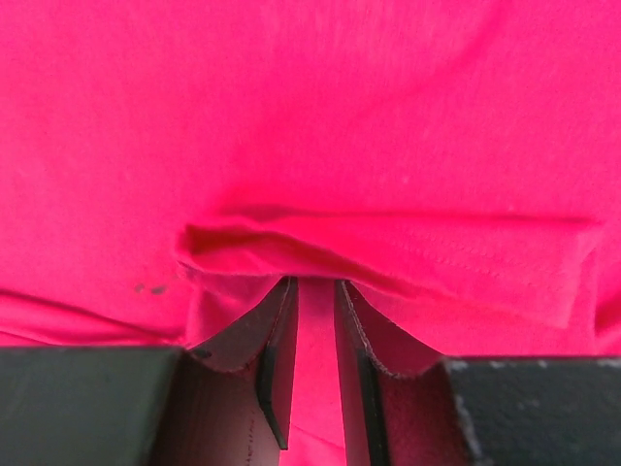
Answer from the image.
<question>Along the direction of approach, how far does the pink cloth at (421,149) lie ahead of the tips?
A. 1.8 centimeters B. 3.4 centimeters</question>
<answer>B</answer>
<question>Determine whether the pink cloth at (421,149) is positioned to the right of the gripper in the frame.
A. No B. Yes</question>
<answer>B</answer>
